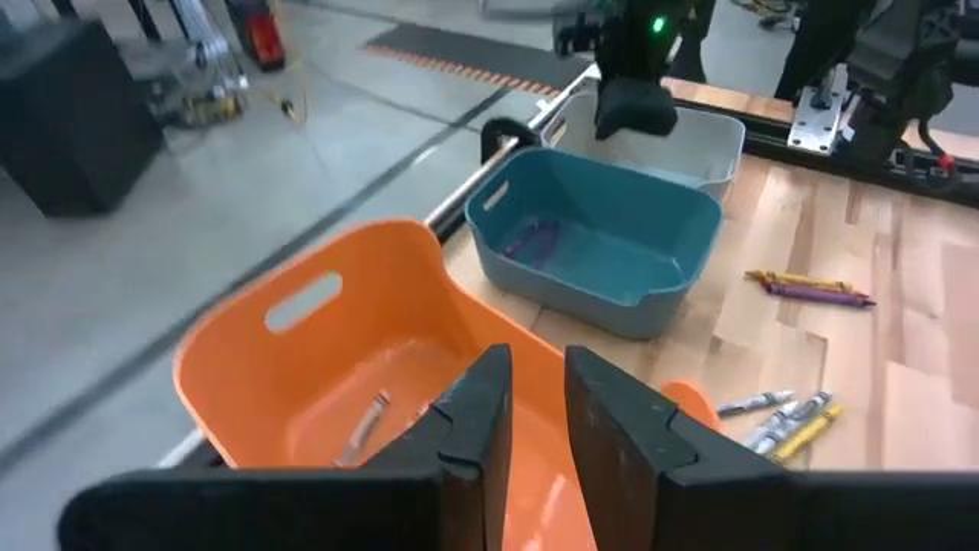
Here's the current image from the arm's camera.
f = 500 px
To bring the tool in line with the teal bin @ <597, 234>, nudge it right.
Distance from the fingertips to the purple crayon @ <793, 291>: 437 millimetres.
The lateral shift required before the jaws line up with the orange bin @ <286, 365> is 158 millimetres to the left.
The along-axis distance from the fingertips to the orange bin @ <286, 365> works out to 212 millimetres.
